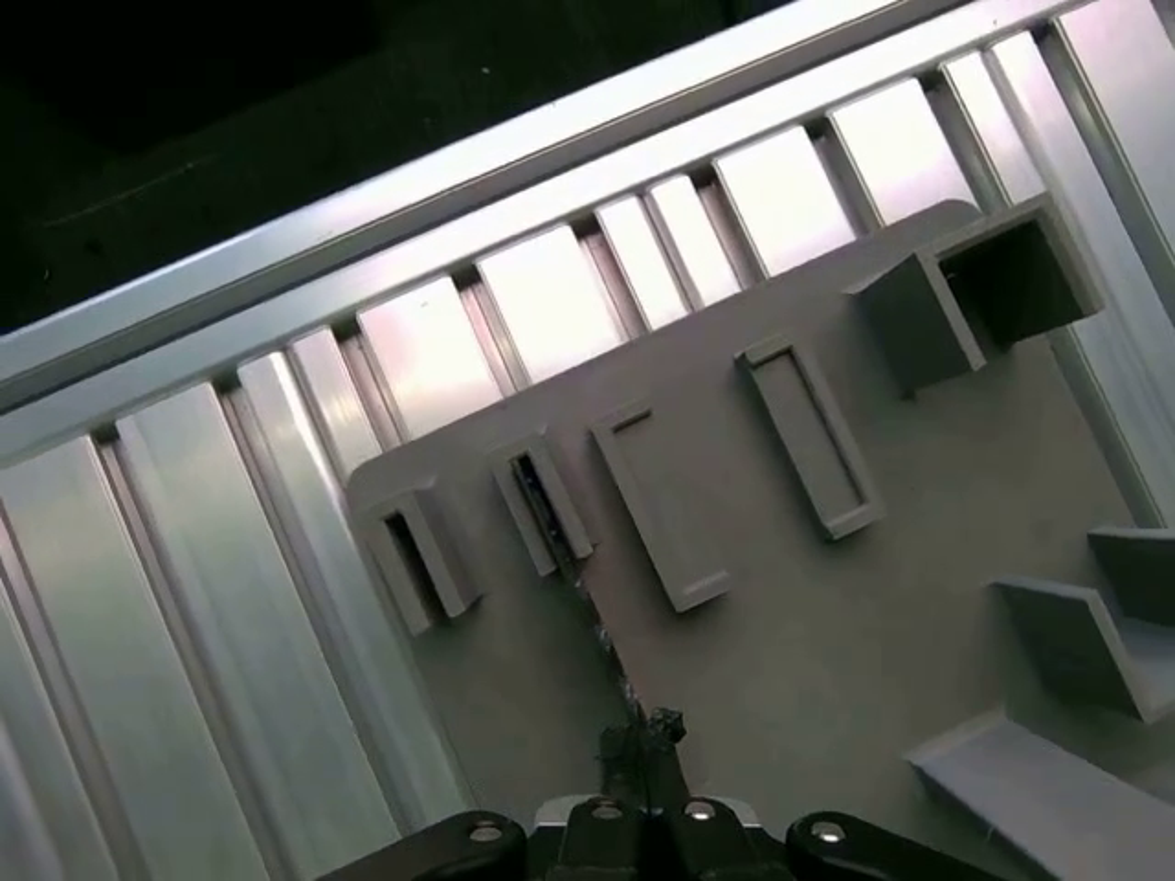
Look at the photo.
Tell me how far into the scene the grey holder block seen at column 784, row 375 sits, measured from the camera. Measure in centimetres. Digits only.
20.4

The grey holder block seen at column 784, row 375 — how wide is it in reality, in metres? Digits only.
0.018

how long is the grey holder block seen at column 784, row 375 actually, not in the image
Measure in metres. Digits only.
0.057

